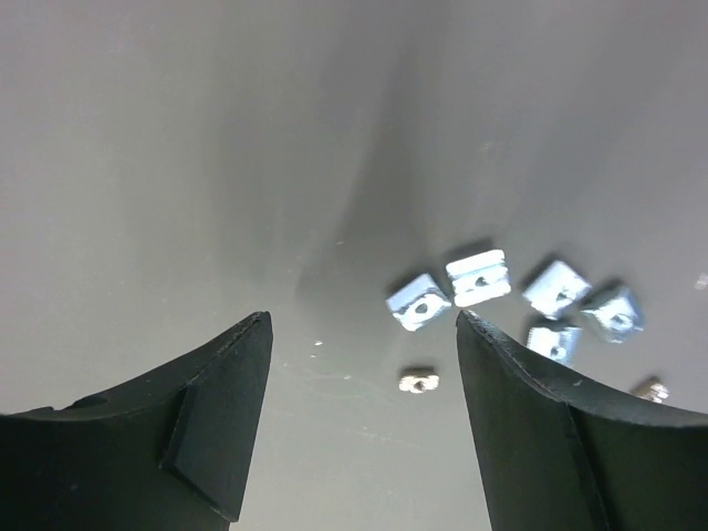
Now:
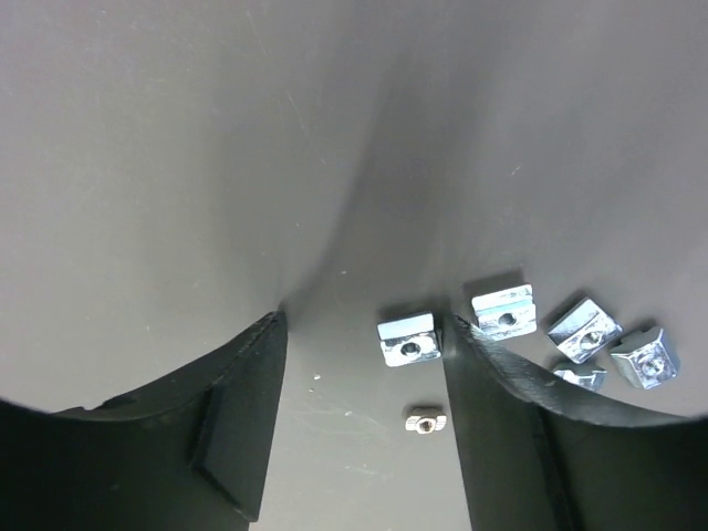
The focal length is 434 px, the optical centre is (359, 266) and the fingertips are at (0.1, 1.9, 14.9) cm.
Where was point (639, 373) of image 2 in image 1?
[610, 328]
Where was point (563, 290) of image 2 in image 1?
[535, 254]
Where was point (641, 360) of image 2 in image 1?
[610, 316]
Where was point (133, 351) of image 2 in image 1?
[151, 322]
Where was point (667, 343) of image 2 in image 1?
[633, 300]
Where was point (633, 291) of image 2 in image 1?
[599, 254]
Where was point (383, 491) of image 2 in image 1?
[383, 453]
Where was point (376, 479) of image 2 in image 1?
[376, 441]
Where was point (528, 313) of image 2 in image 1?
[502, 276]
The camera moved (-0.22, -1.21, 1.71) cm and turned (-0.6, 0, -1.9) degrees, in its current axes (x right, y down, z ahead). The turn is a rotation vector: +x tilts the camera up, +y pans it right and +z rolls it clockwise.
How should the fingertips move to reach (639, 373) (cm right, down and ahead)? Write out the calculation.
Same point in image 1: (610, 328)
Lens distortion: small
With the camera's turn undone = (610, 328) rotated by (0.6, 0, 1.9) degrees = (607, 332)
Disparity in y = 332 - 373 = -41 px
Pixels from centre = 332 - 266 = 66 px
Depth = (focal length * move down - pixels from centre * move ahead) / disparity = (434 * (-1.21) - 66 * 1.71) / (-41) = (-525.14 - 112.86) / (-41) = -638 / (-41) = 15.6 cm
Right of the camera = (x - centre x) * depth / focal length = (639 - 359) * 15.6 / 434 = 10.1 cm
Down from the camera = (y - centre y) * depth / focal length = (373 - 266) * 15.6 / 434 = 3.8 cm
From the fingertips = (right, down, depth) - fingertips = (10.1, 3.8, 15.6) - (0.1, 1.9, 14.9) = (10.0, 1.9, 0.7) cm
Between the fingers? no
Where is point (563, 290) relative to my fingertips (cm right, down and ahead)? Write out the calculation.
Same point in image 1: (535, 254)
Lens distortion: small
With the camera's turn undone = (535, 254) rotated by (0.6, 0, 1.9) degrees = (535, 255)
Disparity in y = 255 - 290 = -35 px
Pixels from centre = 255 - 266 = -11 px
Depth = (focal length * move down - pixels from centre * move ahead) / disparity = (434 * (-1.21) - (-11) * 1.71) / (-35) = (-525.14 - (-18.81)) / (-35) = -506.33 / (-35) = 14.5 cm
Right of the camera = (x - centre x) * depth / focal length = (563 - 359) * 14.5 / 434 = 6.8 cm
Down from the camera = (y - centre y) * depth / focal length = (290 - 266) * 14.5 / 434 = 0.8 cm
From the fingertips = (right, down, depth) - fingertips = (6.8, 0.8, 14.5) - (0.1, 1.9, 14.9) = (6.7, -1.1, -0.4) cm
Between the fingers? no
